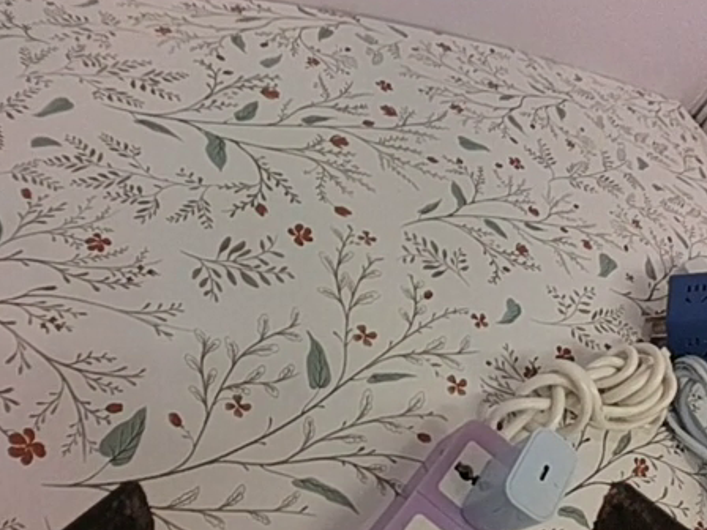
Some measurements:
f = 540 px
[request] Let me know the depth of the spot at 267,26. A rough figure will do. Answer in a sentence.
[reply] In camera coordinates, the spot at 267,26 has a depth of 49 centimeters.
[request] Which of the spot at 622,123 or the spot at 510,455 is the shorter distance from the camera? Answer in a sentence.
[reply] Of the spot at 622,123 and the spot at 510,455, the lower depth value goes to the spot at 510,455.
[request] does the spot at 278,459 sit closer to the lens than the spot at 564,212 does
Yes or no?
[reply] Yes.
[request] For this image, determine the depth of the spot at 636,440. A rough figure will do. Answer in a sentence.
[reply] The distance from the camera to the spot at 636,440 is 32 centimeters.
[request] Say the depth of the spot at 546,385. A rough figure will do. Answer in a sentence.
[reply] From the lens, the spot at 546,385 is about 29 centimeters away.
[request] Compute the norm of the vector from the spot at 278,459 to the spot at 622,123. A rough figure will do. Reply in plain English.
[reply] Straight-line distance, the spot at 278,459 to the spot at 622,123: 60 centimeters.
